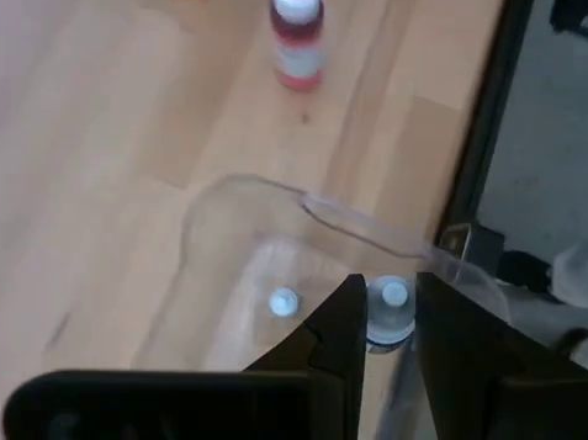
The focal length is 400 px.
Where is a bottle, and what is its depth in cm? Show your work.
Pixel: (302, 32)
Edge pixels: (275, 43), (319, 43)
Span in the image = 319 - 275 = 44 px
True span ≈ 3.0 cm
Distance from the camera = focal length * true span / span in the image = 400 * 3.0 / 44 = 27.3 cm
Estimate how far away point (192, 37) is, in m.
0.325
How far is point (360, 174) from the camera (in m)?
0.321
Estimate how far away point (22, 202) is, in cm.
28.9
